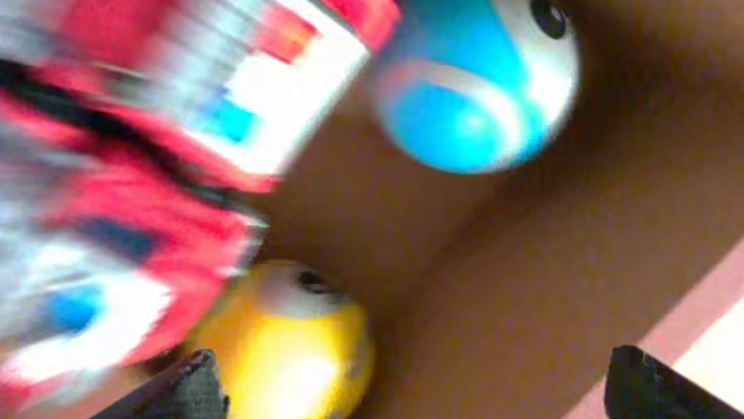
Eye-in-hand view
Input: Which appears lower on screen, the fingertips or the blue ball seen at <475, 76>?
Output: The fingertips
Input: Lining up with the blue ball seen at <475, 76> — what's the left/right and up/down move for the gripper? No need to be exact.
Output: Right: 15 mm / up: 42 mm
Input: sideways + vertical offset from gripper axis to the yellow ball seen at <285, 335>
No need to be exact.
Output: Left: 39 mm / down: 30 mm
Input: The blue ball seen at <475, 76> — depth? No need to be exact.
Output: 133 mm
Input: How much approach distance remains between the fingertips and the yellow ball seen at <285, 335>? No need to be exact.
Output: 45 mm
